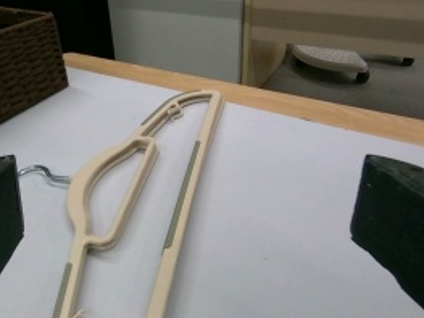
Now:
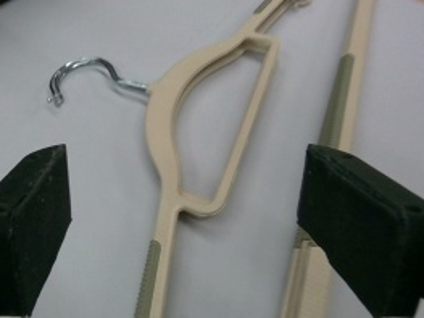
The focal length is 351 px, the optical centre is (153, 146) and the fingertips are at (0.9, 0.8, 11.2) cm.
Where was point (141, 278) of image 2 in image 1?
[59, 287]
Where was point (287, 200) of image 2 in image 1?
[160, 231]
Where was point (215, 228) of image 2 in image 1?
[113, 255]
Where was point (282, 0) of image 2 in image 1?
[161, 115]
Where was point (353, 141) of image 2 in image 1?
[197, 193]
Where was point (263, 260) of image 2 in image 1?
[142, 267]
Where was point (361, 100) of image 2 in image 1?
[208, 168]
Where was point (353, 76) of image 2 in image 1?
[199, 153]
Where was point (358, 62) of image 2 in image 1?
[203, 144]
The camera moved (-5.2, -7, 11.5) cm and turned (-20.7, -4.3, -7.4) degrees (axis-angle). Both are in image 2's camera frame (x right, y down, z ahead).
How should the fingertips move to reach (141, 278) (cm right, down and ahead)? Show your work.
In image 1: (59, 287)
Lens distortion: small
With the camera's turn undone = (59, 287) rotated by (20.7, 4.3, 7.4) degrees = (84, 142)
Disparity in y = 142 - 278 = -136 px
Pixels from centre = 142 - 146 = -4 px
Depth = (focal length * move down - pixels from centre * move ahead) / disparity = (351 * (-7) - (-4) * 11.5) / (-136) = (-2457 - (-46)) / (-136) = -2411 / (-136) = 17.7 cm
Right of the camera = (x - centre x) * depth / focal length = (141 - 153) * 17.7 / 351 = -0.6 cm
Down from the camera = (y - centre y) * depth / focal length = (278 - 146) * 17.7 / 351 = 6.7 cm
From the fingertips = (right, down, depth) - fingertips = (-0.6, 6.7, 17.7) - (0.9, 0.8, 11.2) = (-1.5, 5.9, 6.5) cm
Would the fingertips close on that exact spot? no
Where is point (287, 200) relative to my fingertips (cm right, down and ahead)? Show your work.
In image 1: (160, 231)
Lens distortion: small
With the camera's turn undone = (160, 231) rotated by (20.7, 4.3, 7.4) degrees = (184, 105)
Disparity in x = 184 - 287 = -103 px
Pixels from centre = 184 - 153 = 31 px
Depth = (focal length * move right - pixels from centre * move ahead) / disparity = (351 * (-5.2) - 31 * 11.5) / (-103) = (-1825.2 - 356.5) / (-103) = -2181.7 / (-103) = 21.2 cm
Right of the camera = (x - centre x) * depth / focal length = (287 - 153) * 21.2 / 351 = 8.1 cm
Down from the camera = (y - centre y) * depth / focal length = (200 - 146) * 21.2 / 351 = 3.3 cm
From the fingertips = (right, down, depth) - fingertips = (8.1, 3.3, 21.2) - (0.9, 0.8, 11.2) = (7.2, 2.5, 10.0) cm
Would the fingertips close on that exact spot? no
